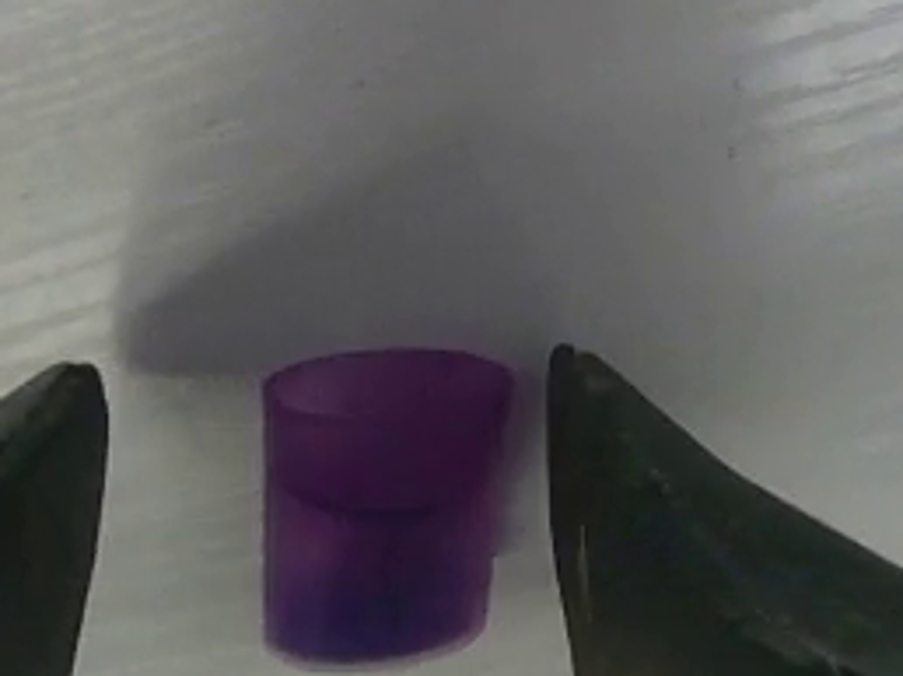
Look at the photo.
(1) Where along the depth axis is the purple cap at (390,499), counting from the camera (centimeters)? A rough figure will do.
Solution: I'd say 14cm.
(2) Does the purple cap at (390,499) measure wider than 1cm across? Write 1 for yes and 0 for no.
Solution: 1
